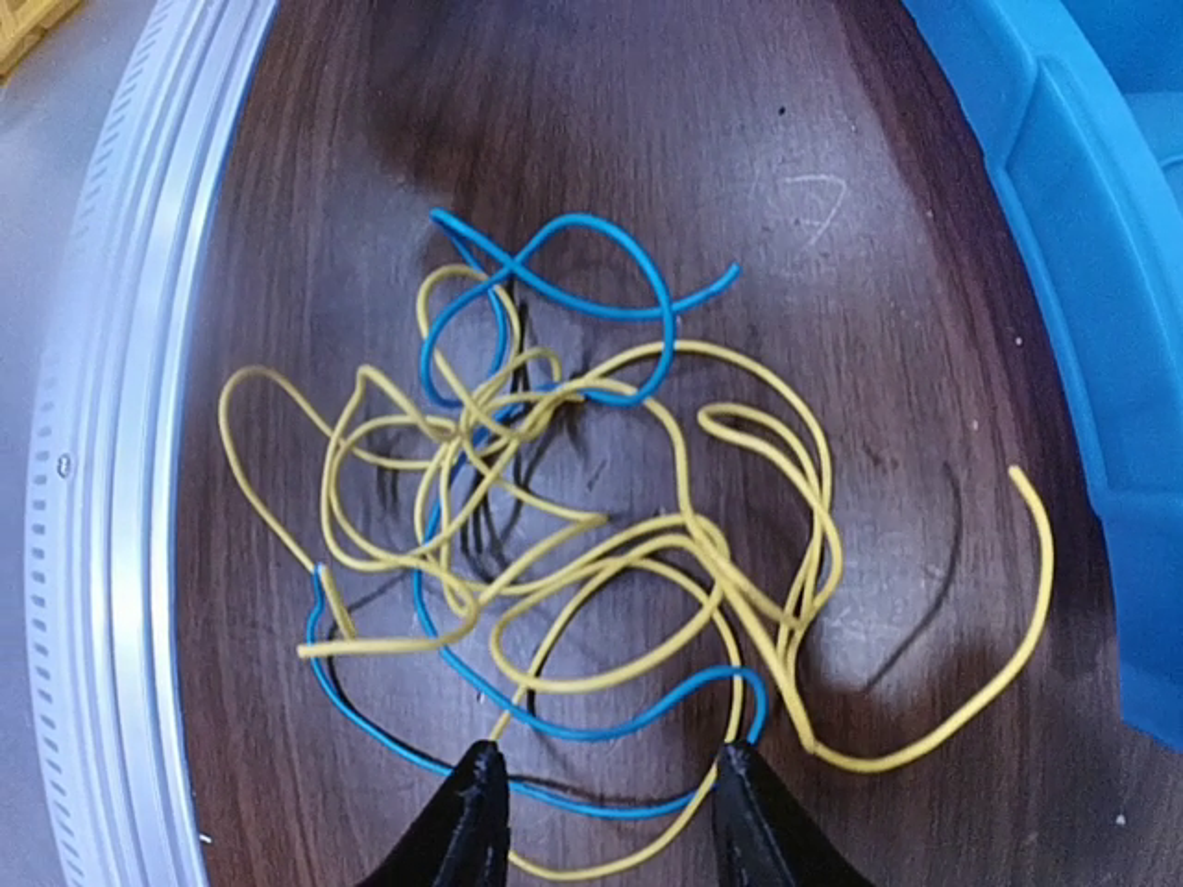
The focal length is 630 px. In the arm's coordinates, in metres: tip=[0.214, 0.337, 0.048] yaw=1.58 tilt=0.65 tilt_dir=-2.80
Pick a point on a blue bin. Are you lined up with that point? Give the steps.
Blue bin: at (1069, 84)
Where the gripper would land if lowered vertically: (649, 724)
Error right in the picture ≈ 0.084 m
Error up in the picture ≈ 0.104 m
Picture right, in the arm's axes = (cos(yaw), sin(yaw)) = (cos(1.58), sin(1.58)) = (-0.009, 1.000)
Picture up, in the arm's axes = (-sin(yaw), cos(yaw)) = (-1.000, -0.009)
Move = error right · picture right + error up · picture up = 0.084 · (-0.009, 1.000) + 0.104 · (-1.000, -0.009) = (-0.105, 0.083) m
New position = tip + move = (0.214, 0.337) + (-0.105, 0.083) = (0.109, 0.420) m
Distance to move = √((-0.105)² + 0.083²) = 0.134 m
Lined up (within 0.02 m)? 0.134 ≥ 0.02, so no
